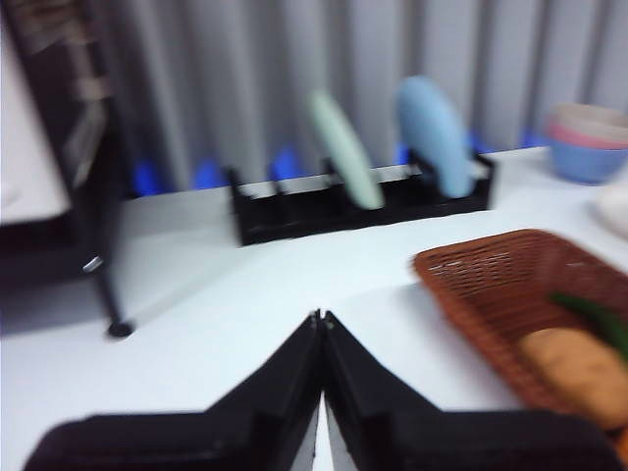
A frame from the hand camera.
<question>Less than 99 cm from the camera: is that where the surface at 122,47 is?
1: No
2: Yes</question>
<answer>2</answer>
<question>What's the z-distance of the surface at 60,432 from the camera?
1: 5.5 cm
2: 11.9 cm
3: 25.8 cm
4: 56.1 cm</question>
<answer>1</answer>
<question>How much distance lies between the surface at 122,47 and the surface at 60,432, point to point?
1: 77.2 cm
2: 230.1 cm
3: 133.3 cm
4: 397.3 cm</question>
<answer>1</answer>
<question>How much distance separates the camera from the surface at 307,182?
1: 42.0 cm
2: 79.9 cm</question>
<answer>2</answer>
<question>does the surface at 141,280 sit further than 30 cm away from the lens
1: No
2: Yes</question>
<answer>2</answer>
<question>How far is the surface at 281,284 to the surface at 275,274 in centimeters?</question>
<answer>2.3 cm</answer>
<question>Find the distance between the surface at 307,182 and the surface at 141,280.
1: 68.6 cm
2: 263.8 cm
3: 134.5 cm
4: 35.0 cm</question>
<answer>4</answer>
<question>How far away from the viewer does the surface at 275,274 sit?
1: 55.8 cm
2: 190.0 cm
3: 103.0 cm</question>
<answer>1</answer>
